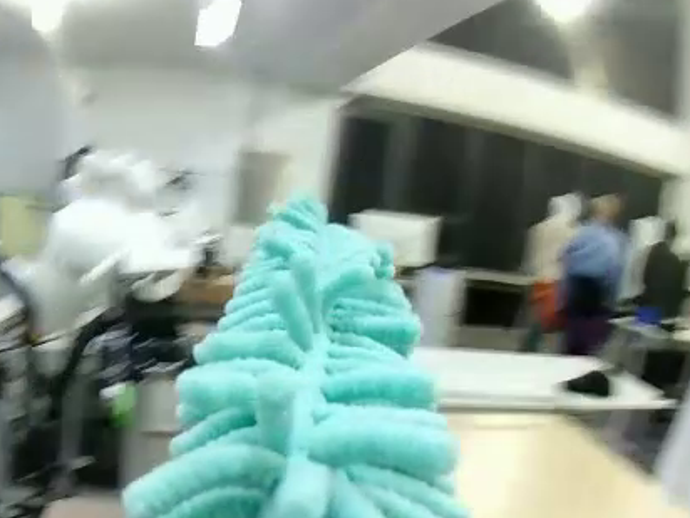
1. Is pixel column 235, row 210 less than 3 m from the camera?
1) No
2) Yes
1)
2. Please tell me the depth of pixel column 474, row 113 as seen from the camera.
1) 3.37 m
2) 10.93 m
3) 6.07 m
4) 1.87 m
3)
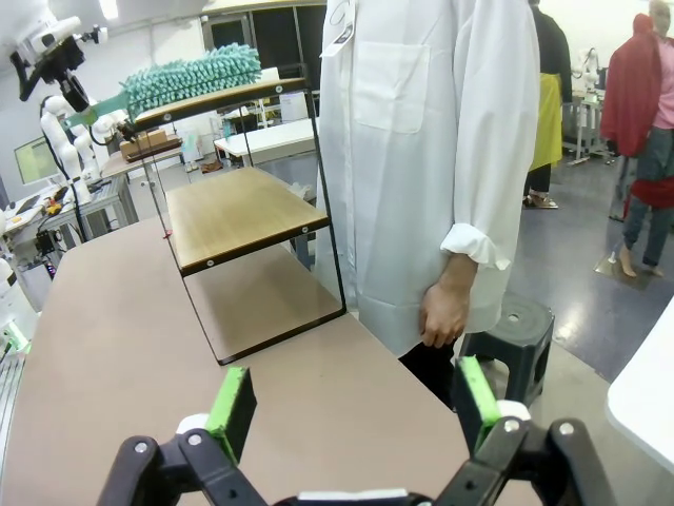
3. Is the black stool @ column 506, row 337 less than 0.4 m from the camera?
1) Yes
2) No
2)
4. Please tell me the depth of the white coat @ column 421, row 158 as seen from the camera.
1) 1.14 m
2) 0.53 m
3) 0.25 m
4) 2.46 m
2)
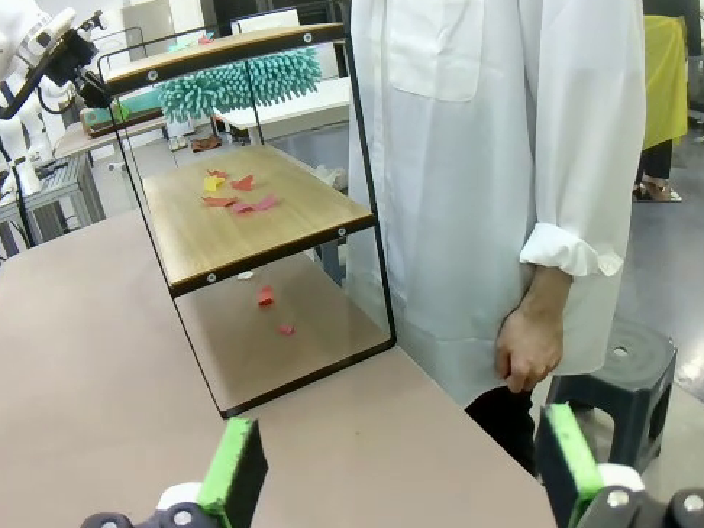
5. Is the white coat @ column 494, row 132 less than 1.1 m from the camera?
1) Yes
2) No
1)
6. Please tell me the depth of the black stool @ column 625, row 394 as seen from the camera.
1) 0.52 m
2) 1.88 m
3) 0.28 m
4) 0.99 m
4)
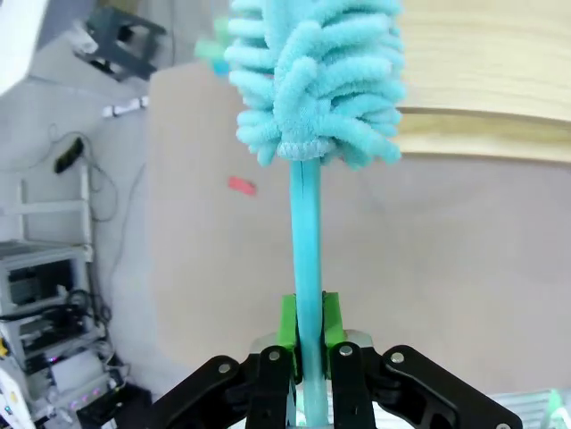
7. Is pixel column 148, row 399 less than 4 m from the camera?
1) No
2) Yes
2)
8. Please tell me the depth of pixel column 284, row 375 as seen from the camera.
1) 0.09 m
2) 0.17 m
1)
